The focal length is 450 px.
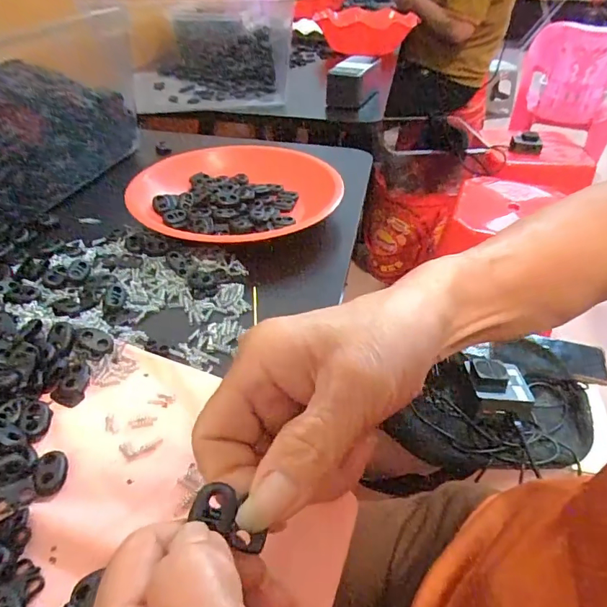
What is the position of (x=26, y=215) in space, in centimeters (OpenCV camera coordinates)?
(-24.4, -7.8, 39.3)

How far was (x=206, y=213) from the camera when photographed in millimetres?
398

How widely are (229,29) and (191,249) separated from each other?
61.5 cm

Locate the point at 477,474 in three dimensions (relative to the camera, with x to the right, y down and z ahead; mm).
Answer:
(209, 206, 535)

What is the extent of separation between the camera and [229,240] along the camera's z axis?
1.140ft

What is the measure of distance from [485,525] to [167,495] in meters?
0.230

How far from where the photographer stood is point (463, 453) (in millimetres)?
548

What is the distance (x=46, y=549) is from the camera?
19.2 cm

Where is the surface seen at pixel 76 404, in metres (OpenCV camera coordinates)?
(-0.128, 0.057, 0.252)

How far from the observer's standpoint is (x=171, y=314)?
0.315 meters

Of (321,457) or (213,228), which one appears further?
(213,228)

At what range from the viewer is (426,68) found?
55.39 inches

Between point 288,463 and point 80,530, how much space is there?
116 mm

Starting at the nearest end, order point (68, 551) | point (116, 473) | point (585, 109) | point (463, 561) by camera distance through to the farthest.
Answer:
point (68, 551)
point (116, 473)
point (463, 561)
point (585, 109)

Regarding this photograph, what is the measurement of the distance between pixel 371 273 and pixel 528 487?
48.04 inches

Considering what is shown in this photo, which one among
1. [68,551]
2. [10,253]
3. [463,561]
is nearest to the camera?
[68,551]

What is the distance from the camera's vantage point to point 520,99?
2146mm

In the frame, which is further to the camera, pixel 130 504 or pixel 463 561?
pixel 463 561

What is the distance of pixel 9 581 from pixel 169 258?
22.8cm

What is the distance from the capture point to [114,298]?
0.320 meters

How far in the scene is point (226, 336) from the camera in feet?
0.962

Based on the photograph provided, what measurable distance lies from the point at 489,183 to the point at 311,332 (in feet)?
3.603

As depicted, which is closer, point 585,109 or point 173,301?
point 173,301
